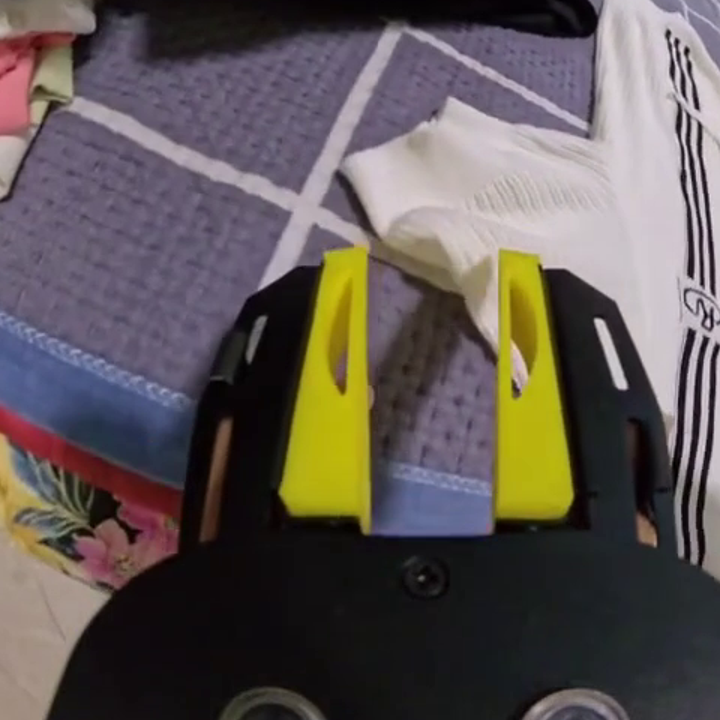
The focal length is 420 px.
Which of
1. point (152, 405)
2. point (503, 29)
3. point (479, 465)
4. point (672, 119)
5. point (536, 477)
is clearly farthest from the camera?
point (672, 119)

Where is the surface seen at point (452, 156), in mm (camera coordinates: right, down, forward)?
(44, -99, 186)

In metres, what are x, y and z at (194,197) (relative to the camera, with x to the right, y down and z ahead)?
(-0.078, -0.069, 0.175)

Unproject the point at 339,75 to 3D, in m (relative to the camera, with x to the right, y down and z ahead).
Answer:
(-0.016, -0.155, 0.199)

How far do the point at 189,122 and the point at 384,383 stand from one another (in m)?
0.156

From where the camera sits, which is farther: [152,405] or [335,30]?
[335,30]

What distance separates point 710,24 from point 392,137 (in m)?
0.700

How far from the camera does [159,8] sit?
0.174 metres

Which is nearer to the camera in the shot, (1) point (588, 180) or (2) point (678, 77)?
(1) point (588, 180)

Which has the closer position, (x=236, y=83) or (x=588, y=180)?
(x=236, y=83)

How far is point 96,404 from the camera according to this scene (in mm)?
159

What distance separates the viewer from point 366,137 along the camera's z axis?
19.9 centimetres

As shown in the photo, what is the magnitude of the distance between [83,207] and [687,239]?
40.4 cm

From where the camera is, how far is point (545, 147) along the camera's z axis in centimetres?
20.8

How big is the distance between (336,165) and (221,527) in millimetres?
175

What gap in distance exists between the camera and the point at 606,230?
0.729ft

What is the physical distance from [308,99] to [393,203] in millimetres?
78

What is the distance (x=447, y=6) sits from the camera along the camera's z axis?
21.2cm

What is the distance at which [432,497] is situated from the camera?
189 mm

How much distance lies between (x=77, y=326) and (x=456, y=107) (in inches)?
8.50

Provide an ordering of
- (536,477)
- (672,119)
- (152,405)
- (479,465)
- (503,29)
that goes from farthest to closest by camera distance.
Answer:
(672,119) → (503,29) → (479,465) → (152,405) → (536,477)

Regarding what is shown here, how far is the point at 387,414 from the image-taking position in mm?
188

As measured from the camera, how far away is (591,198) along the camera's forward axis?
218mm
